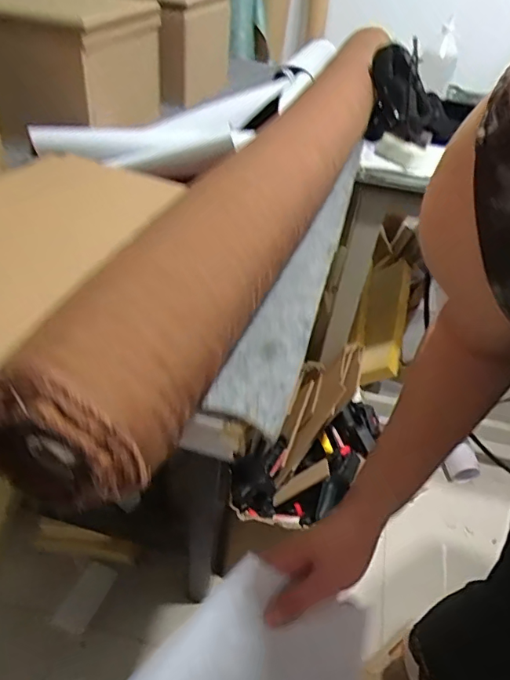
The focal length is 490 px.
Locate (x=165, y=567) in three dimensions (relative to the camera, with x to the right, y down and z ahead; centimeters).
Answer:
(-18.1, 45.8, 96.3)

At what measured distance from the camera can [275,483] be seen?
93.1 centimetres

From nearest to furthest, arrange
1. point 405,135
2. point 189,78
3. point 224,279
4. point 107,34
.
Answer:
point 224,279, point 107,34, point 405,135, point 189,78

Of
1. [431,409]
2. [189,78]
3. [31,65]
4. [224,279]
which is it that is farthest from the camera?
[189,78]

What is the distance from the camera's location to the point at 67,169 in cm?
68.7

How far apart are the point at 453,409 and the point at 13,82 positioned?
0.844 meters

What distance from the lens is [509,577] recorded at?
0.577m

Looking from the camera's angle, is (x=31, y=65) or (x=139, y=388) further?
(x=31, y=65)

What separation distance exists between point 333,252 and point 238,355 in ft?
0.875

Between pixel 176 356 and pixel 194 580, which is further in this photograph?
pixel 194 580

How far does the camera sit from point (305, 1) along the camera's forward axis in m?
1.698

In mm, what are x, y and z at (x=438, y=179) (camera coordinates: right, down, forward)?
(105, -92, 287)

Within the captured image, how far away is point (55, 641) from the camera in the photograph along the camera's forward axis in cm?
88.8

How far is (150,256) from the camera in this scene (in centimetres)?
39.2

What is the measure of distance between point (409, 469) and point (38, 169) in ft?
1.900

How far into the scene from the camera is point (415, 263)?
143.6cm

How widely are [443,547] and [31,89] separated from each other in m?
1.242

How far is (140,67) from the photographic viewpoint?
0.848 metres

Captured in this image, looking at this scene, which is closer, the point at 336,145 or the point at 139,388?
the point at 139,388

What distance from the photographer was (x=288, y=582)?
39.9 centimetres

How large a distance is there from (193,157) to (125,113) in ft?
1.061

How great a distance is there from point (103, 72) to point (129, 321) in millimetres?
626

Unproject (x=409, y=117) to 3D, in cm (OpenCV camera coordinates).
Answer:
(27.6, -39.9, 89.9)
